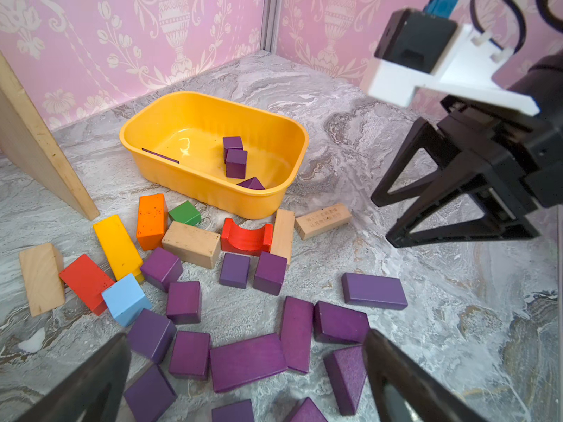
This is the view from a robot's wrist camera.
To line up with the green cube seen at [185, 214], the gripper should sidestep left.
Sliding the light-blue cube seen at [127, 301] over to the green cube seen at [185, 214] would move it in the image in this vertical direction: up.
In the image, the sideways direction away from the yellow block seen at [117, 245] for the gripper is right.
The correct sideways move for the gripper to line up with the light-blue cube seen at [127, 301] is to the left.
